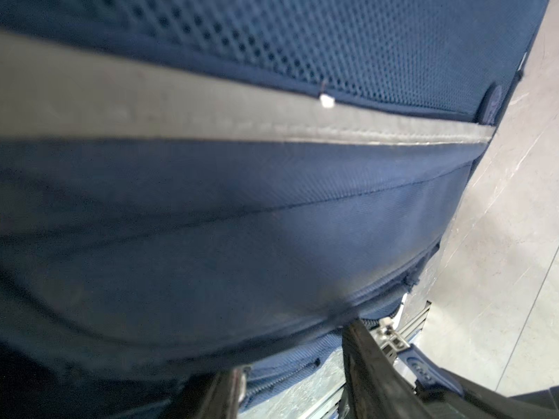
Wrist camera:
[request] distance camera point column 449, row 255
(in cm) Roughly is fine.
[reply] About 61 centimeters
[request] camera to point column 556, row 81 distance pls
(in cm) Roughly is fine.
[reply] About 46 centimeters
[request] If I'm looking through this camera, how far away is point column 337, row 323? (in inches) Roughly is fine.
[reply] About 4 inches
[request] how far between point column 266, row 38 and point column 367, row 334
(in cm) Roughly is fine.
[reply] About 8 centimeters
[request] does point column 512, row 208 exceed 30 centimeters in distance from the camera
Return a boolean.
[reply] True
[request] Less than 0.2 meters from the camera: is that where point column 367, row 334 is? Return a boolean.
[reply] True
